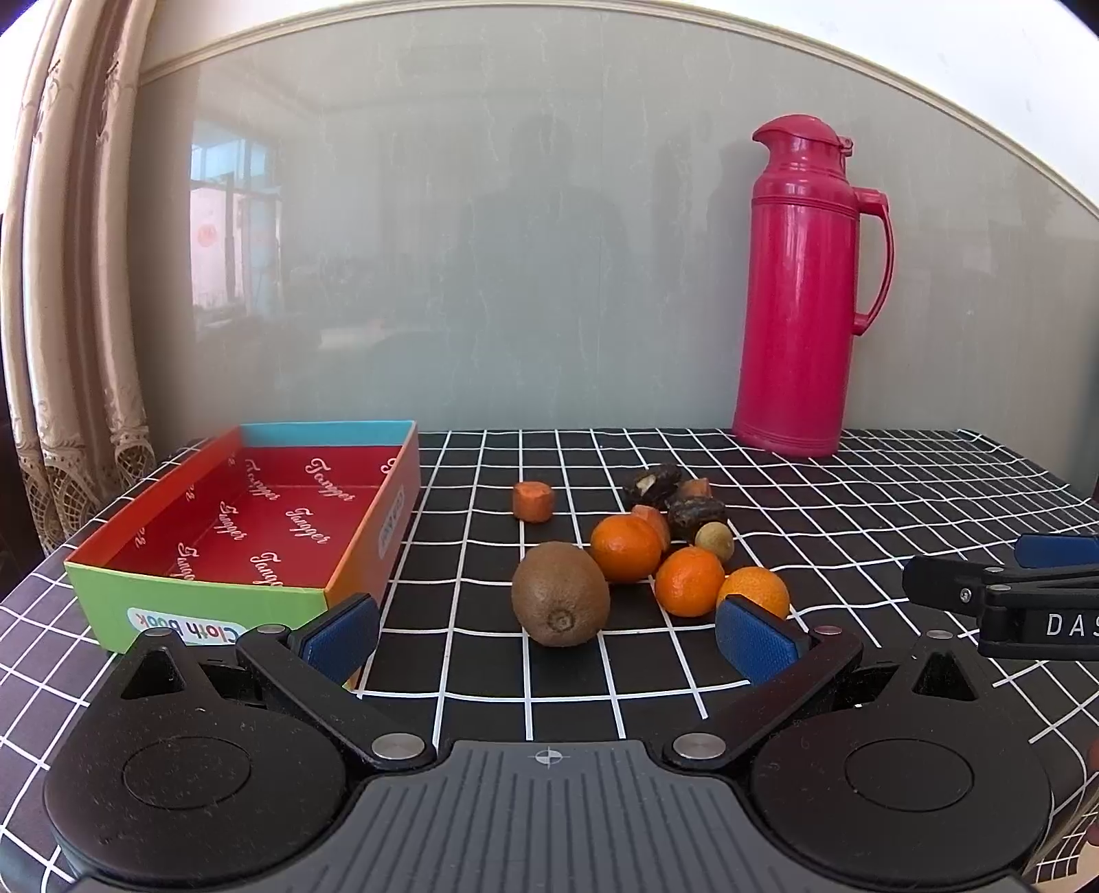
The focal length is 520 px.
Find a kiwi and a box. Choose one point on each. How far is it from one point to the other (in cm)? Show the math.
Kiwi: at (558, 587), depth ≈ 23.1 cm
Box: at (276, 522), depth ≈ 35.1 cm
Gap in the image plane ≈ 21.2 cm
Depth gap = 35.1 − 23.1 = 12.0 cm
Straight-line distance = √(gap in the image plane² + depth gap²) = √(21.2² + 12.0²) = 24.4 cm
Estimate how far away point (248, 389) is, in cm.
57.0
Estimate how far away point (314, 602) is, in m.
0.184
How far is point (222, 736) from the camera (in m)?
0.054
